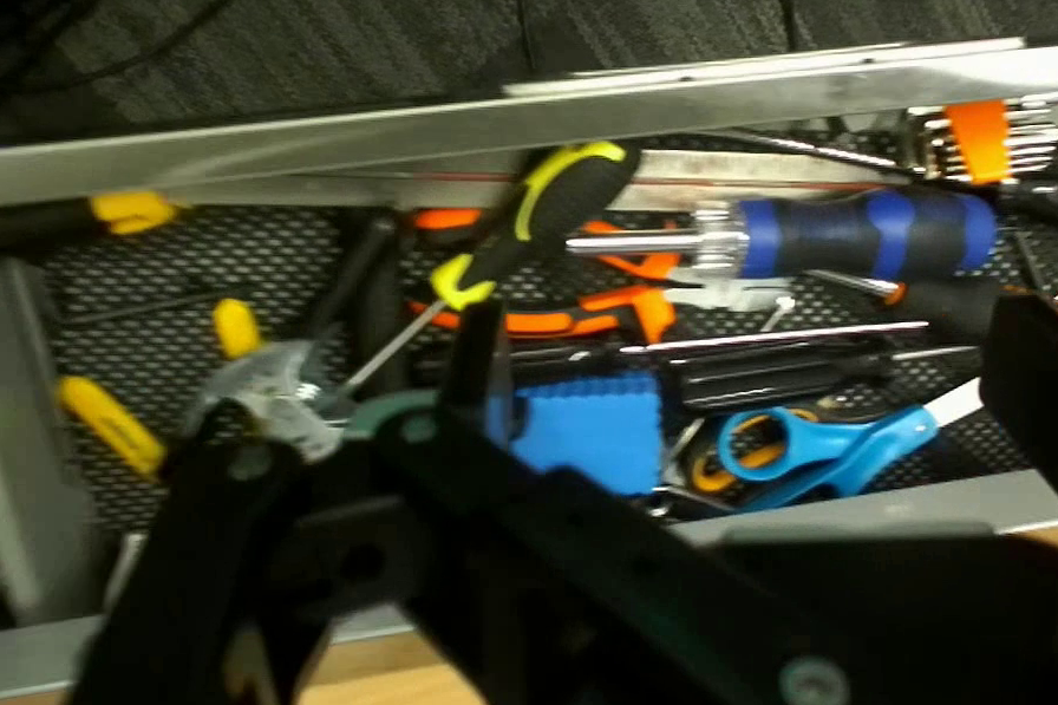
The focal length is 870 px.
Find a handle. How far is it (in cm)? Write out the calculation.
Position in the image: (912, 232)
Endpoints: (747, 237), (996, 232)
Size in pixels = sqrt((996 - 747)**2 + (237 - 232)**2) = 249 px
Real size ~ 12.2 cm
Distance = focal length * real size / size in pixels = 870 * 12.2 / 249 = 42.6 cm
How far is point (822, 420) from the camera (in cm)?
45.2
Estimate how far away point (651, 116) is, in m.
0.364
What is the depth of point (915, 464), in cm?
47.8
